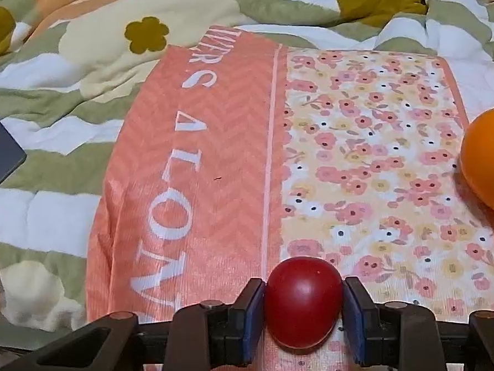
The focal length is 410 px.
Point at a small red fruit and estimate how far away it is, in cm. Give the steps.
Pixel: (303, 293)
Endpoints: (297, 349), (308, 257)
Span in pixels = sqrt((308 - 297)^2 + (349 - 257)^2) = 93 px
True span ≈ 3.4 cm
Distance = focal length * true span / span in pixels = 410 * 3.4 / 93 = 15.0 cm
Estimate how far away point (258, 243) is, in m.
0.18
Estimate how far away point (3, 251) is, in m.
0.38
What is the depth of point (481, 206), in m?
0.20
